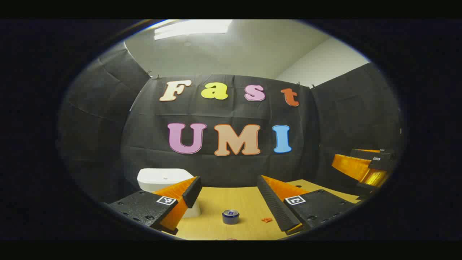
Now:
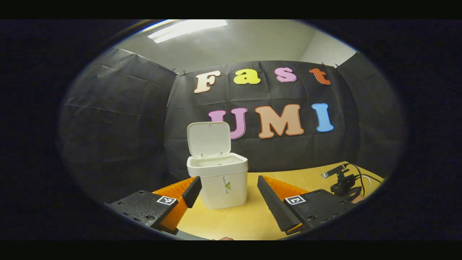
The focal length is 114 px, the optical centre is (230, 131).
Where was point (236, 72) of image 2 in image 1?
[206, 84]
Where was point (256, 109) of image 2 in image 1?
[215, 127]
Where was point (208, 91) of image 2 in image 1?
[172, 101]
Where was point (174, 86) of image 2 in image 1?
[143, 90]
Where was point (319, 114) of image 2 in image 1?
[278, 136]
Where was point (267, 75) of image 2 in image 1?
[237, 91]
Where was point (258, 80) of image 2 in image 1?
[225, 96]
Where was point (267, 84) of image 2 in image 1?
[234, 101]
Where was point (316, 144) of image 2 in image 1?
[271, 164]
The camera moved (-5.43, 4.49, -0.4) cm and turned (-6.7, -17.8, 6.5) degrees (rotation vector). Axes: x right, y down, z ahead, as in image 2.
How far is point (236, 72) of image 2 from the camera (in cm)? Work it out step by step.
Same point in image 1: (206, 84)
Lens distortion: too large to triangulate
Depth by eye ≈ 89.5 cm
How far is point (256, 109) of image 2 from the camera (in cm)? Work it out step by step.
Same point in image 1: (215, 127)
Lens distortion: small
With the camera's turn undone = (215, 127) rotated by (6.7, 17.8, -6.5) degrees = (250, 113)
Disparity in x = 250 - 256 = -6 px, too small to triangulate
Depth by eye ≈ 80.8 cm
